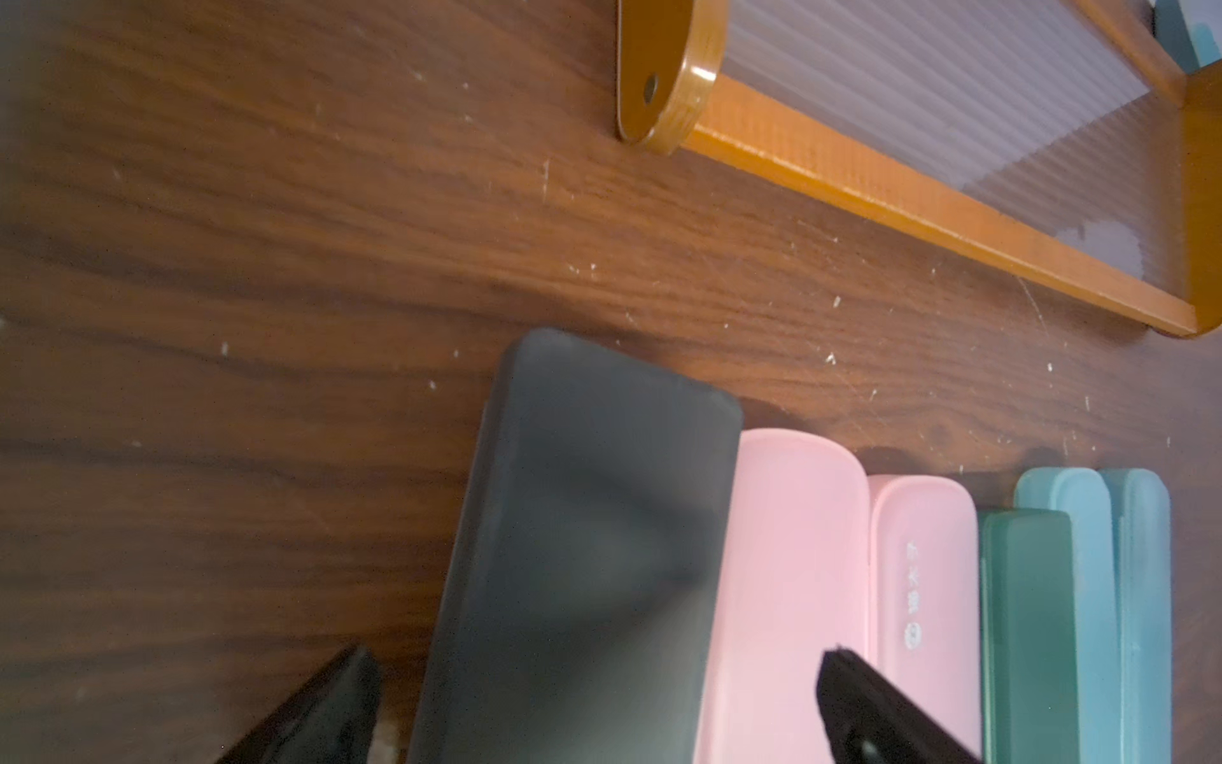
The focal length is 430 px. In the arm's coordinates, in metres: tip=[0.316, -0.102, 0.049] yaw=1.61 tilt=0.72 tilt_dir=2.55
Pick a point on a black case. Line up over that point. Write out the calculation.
Black case: at (581, 529)
Going straight down, the gripper lands at: (595, 640)
Error right in the image ≈ -0.004 m
Error up in the image ≈ 0.024 m
Image right, in the arm's axes = (cos(yaw), sin(yaw)) = (cos(1.61), sin(1.61)) = (-0.039, 0.999)
Image up, in the arm's axes = (-sin(yaw), cos(yaw)) = (-0.999, -0.039)
Move = error right * image right + error up * image up = -0.004 * (-0.039, 0.999) + 0.024 * (-0.999, -0.039) = (-0.024, -0.005) m
Target = tip + move = (0.316, -0.102) + (-0.024, -0.005) = (0.292, -0.107) m
Distance to move = sqrt((-0.024)^2 + (-0.005)^2) = 0.025 m
Already lined up (within 0.02 m)? 0.025 >= 0.02, so no
